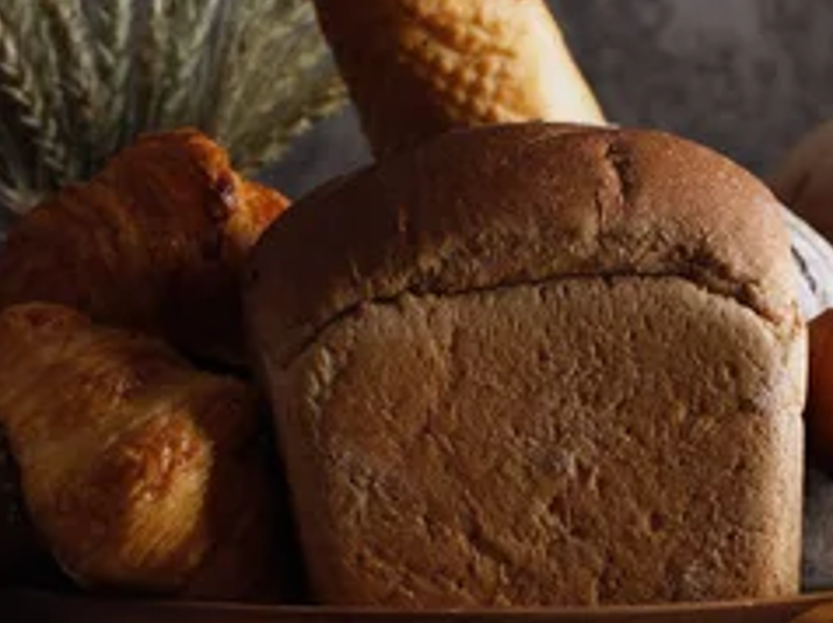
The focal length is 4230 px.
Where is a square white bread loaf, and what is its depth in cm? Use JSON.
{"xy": [533, 372], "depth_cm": 151.7}
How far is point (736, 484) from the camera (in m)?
1.522
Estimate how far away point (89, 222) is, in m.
1.613
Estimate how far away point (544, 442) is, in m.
1.514
